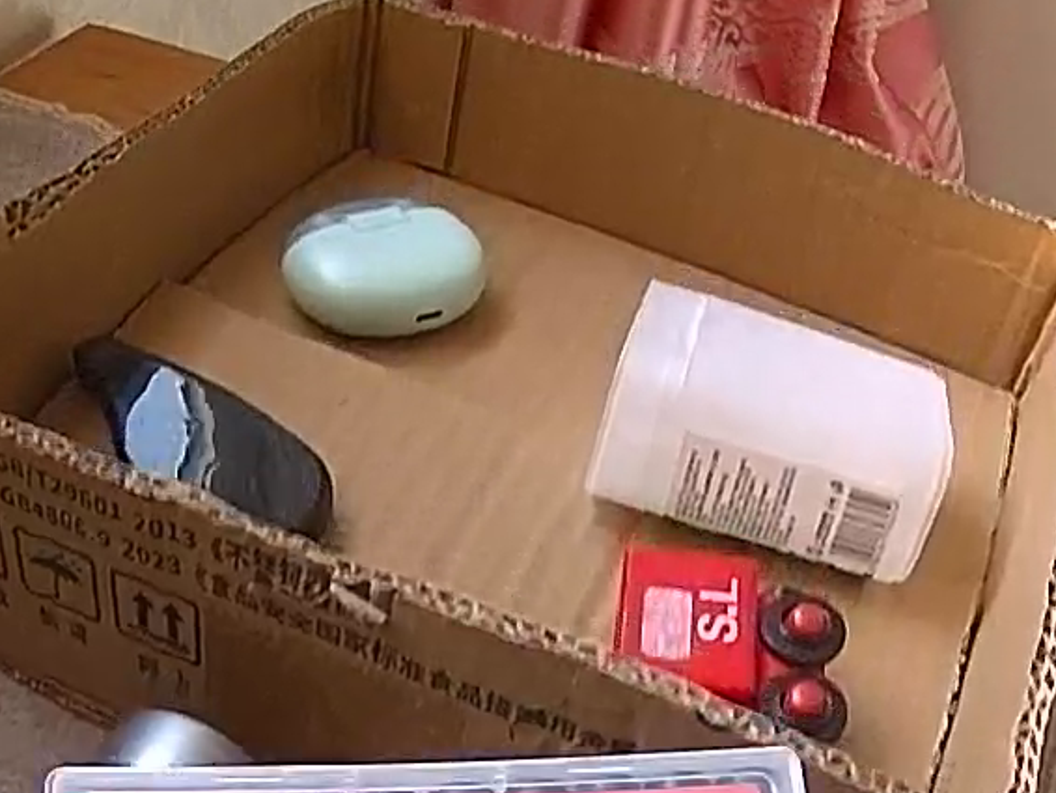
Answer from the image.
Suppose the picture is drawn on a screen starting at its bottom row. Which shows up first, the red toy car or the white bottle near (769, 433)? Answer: the red toy car
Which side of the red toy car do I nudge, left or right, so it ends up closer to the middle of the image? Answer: right
